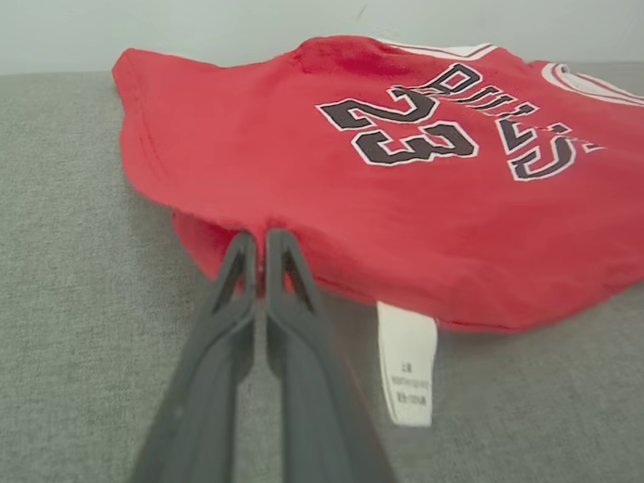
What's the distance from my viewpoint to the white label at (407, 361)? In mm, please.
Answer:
The white label at (407, 361) lies at roughly 141 millimeters from the camera.
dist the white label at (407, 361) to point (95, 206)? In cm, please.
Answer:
Straight-line distance, the white label at (407, 361) to point (95, 206): 17.0 centimeters.
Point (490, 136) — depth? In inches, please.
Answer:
Looking through the camera, point (490, 136) is about 12.4 inches away.
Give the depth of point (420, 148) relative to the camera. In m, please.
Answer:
From the lens, point (420, 148) is about 0.293 meters away.
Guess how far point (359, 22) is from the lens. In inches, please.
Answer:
The z-distance from the camera to point (359, 22) is 22.4 inches.
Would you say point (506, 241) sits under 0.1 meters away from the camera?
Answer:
nope
